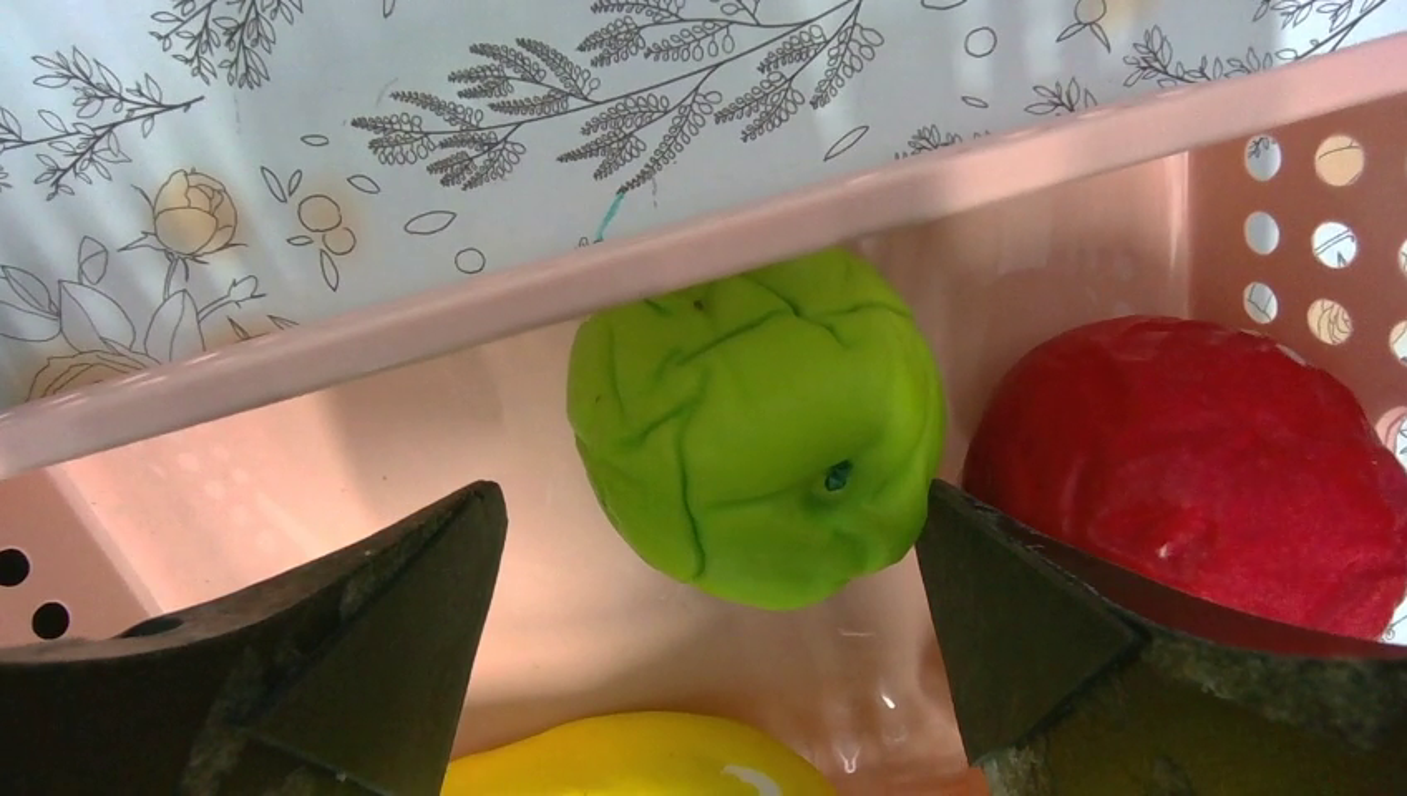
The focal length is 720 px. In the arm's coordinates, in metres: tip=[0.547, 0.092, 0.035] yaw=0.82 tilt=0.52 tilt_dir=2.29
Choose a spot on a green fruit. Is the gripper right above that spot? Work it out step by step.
Green fruit: at (754, 388)
Where the gripper would land: (706, 494)
Error right in the picture ≈ 0.006 m
Error up in the picture ≈ 0.034 m
Picture right, in the arm's axes = (cos(yaw), sin(yaw)) = (cos(0.82), sin(0.82)) = (0.682, 0.731)
Picture up, in the arm's axes = (-sin(yaw), cos(yaw)) = (-0.731, 0.682)
Move = error right · picture right + error up · picture up = 0.006 · (0.682, 0.731) + 0.034 · (-0.731, 0.682) = (-0.021, 0.028) m
Target = tip + move = (0.547, 0.092) + (-0.021, 0.028) = (0.526, 0.120) m
Distance to move = √((-0.021)² + 0.028²) = 0.035 m
Lined up (within 0.02 m)? 0.035 ≥ 0.02, so no
